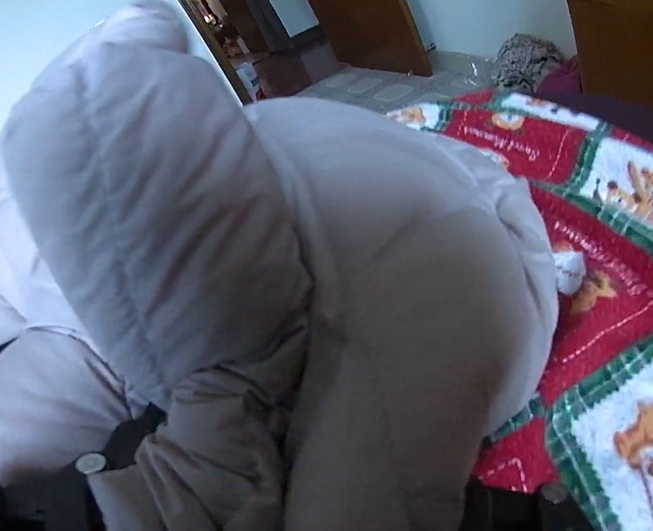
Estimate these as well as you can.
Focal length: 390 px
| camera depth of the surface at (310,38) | 365 cm |
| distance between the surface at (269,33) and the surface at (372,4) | 215 cm |
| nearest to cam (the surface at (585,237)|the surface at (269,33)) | the surface at (585,237) |
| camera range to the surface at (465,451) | 6 cm |
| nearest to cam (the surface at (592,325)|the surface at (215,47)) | the surface at (592,325) |
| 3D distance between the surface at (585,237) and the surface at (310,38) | 425 cm |
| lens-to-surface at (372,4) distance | 177 cm |
